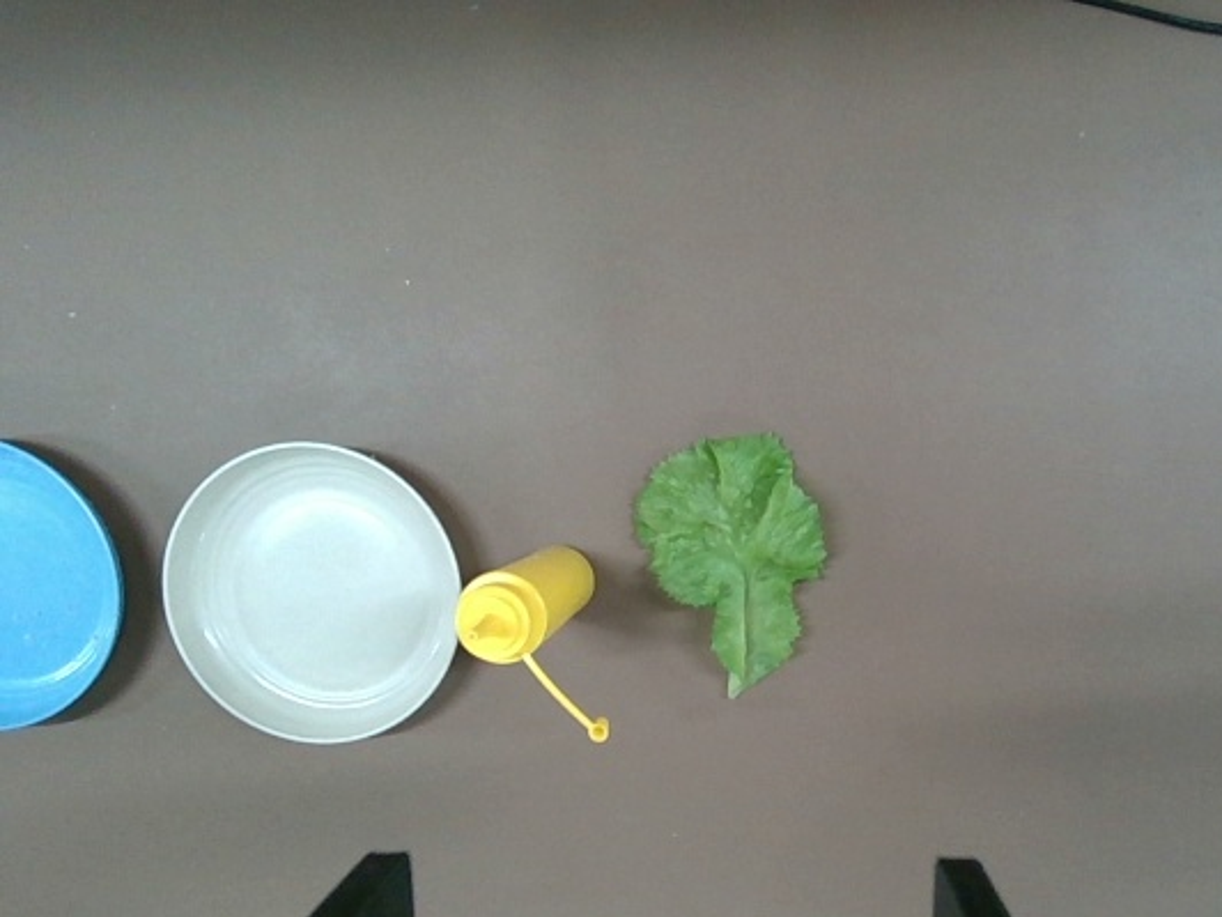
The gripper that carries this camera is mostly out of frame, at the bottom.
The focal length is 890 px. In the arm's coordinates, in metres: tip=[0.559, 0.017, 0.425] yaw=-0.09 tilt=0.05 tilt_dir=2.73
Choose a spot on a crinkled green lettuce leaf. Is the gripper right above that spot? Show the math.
Crinkled green lettuce leaf: pixel (736, 548)
Where the gripper would land: (745, 583)
Offset right in the image ≈ -0.005 m
Offset up in the image ≈ 0.023 m
Image right, in the arm's axes = (cos(yaw), sin(yaw)) = (cos(-0.09), sin(-0.09)) = (0.996, -0.090)
Image up, in the arm's axes = (-sin(yaw), cos(yaw)) = (0.090, 0.996)
Move = offset right × image right + offset up × image up = -0.005 × (0.996, -0.090) + 0.023 × (0.090, 0.996) = (-0.003, 0.023) m
Goal = tip + move = (0.559, 0.017) + (-0.003, 0.023) = (0.556, 0.040) m
Distance to move = √((-0.003)² + 0.023²) = 0.023 m
Lined up (within 0.02 m)? 0.023 ≥ 0.02, so no
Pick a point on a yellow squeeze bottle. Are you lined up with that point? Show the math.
Yellow squeeze bottle: pixel (524, 607)
Where the gripper would land: (745, 583)
Offset right in the image ≈ -0.107 m
Offset up in the image ≈ 0.006 m, after correcting for the viewing angle (in raw pixels, the point is below the landing spot)
Image right, in the arm's axes = (cos(yaw), sin(yaw)) = (cos(-0.09), sin(-0.09)) = (0.996, -0.090)
Image up, in the arm's axes = (-sin(yaw), cos(yaw)) = (0.090, 0.996)
Move = offset right × image right + offset up × image up = -0.107 × (0.996, -0.090) + 0.006 × (0.090, 0.996) = (-0.106, 0.016) m
Goal = tip + move = (0.559, 0.017) + (-0.106, 0.016) = (0.453, 0.033) m
Distance to move = √((-0.106)² + 0.016²) = 0.107 m
Lined up (within 0.02 m)? 0.107 ≥ 0.02, so no
